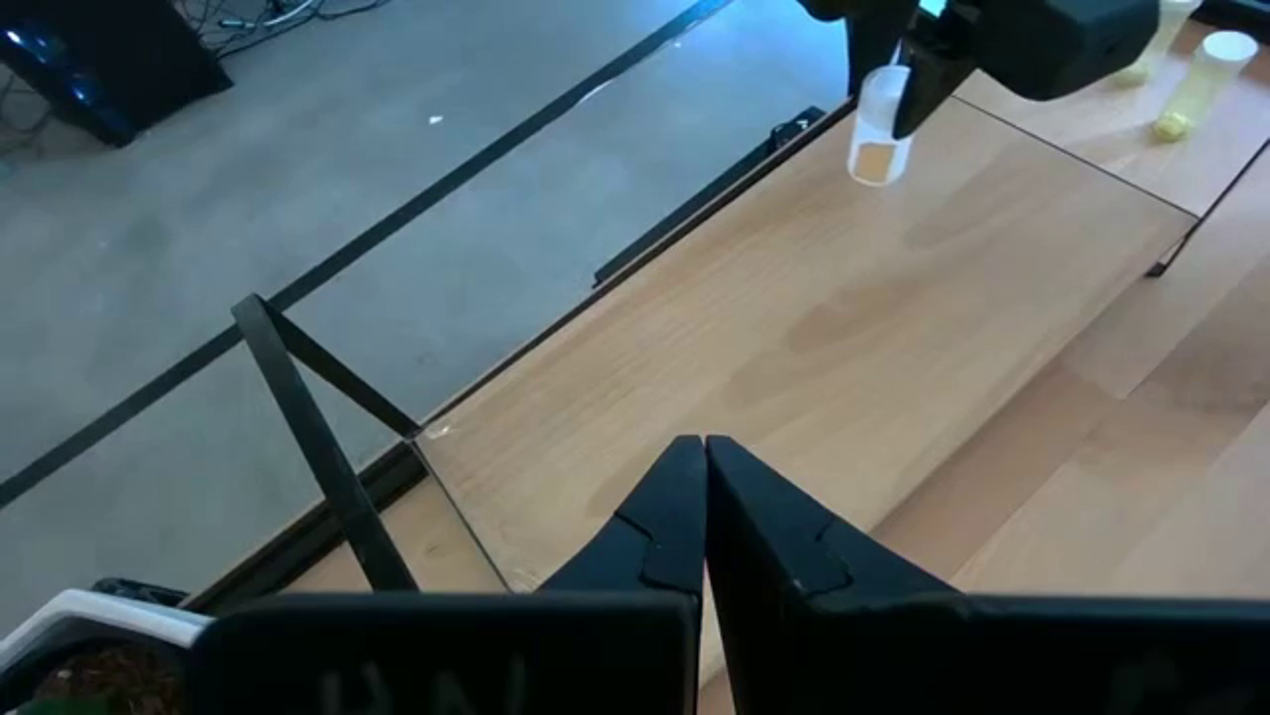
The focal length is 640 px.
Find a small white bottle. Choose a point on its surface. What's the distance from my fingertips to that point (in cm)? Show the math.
Where the fingertips would meet: at (700, 475), depth ≈ 11.0 cm
Small white bottle: at (880, 151), depth ≈ 36.1 cm
Ahead = object depth - fingertip depth = 36.1 - 11.0 = 25.1 cm
Right of the fingertips ≈ 12.5 cm
Down from the fingertips ≈ -13.8 cm
Straight-line distance = √(ahead² + right² + down²) = √(25.1² + 12.5² + (-13.8)²) = 31.3 cm
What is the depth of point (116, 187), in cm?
209.4
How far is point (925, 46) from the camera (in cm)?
29.1
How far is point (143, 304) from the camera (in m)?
1.776
